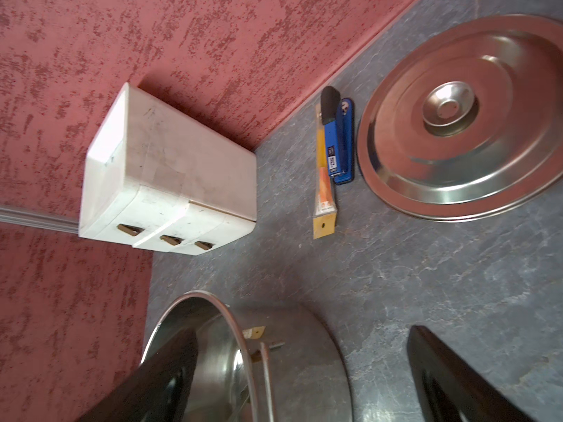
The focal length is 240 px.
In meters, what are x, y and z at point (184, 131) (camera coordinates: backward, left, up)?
(-0.463, 0.182, 0.142)

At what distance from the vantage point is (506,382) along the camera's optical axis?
20.8 cm

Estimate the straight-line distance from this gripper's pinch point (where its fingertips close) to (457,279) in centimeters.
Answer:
24.7

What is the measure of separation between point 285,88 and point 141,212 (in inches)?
14.37

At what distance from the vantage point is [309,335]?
1.030 feet

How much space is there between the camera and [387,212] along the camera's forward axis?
32.6 centimetres

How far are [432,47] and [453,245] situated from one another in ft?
0.889

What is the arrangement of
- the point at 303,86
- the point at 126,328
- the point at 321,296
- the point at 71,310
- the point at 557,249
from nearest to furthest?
the point at 557,249, the point at 321,296, the point at 303,86, the point at 71,310, the point at 126,328

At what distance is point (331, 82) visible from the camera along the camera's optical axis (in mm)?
472

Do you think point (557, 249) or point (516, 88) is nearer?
point (557, 249)

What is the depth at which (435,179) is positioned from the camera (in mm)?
281

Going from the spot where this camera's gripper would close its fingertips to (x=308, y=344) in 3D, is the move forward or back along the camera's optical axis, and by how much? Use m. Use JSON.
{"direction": "forward", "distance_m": 0.204}

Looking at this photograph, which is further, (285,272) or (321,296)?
(285,272)

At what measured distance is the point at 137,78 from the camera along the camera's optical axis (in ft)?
1.516

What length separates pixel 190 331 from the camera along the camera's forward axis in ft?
0.322

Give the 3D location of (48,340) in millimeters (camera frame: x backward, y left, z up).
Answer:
(-679, 610, -318)

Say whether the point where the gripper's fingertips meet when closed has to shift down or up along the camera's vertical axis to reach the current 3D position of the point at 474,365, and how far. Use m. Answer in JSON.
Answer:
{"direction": "down", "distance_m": 0.096}

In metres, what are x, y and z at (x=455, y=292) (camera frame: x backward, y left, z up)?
(-0.251, -0.194, -0.085)

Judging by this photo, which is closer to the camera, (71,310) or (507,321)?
(507,321)

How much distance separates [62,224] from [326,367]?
2.894ft

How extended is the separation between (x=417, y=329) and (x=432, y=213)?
0.793ft

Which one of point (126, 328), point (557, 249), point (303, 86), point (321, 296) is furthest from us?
point (126, 328)

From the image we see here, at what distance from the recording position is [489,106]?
0.254 meters

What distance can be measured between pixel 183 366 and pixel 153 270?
2.890 feet

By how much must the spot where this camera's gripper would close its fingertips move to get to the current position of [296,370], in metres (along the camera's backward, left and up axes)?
(-0.168, -0.010, -0.115)

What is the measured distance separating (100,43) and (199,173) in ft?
0.801

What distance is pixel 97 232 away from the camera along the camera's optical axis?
1.624 ft
